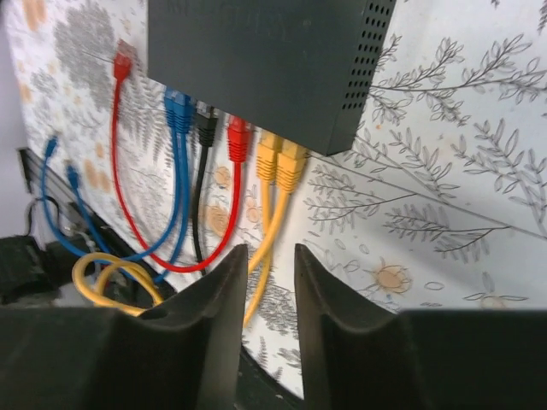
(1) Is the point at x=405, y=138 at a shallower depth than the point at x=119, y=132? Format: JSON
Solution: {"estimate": true}
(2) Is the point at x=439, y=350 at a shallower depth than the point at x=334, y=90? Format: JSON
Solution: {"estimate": true}
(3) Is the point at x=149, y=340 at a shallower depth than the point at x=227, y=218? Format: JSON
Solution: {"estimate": true}
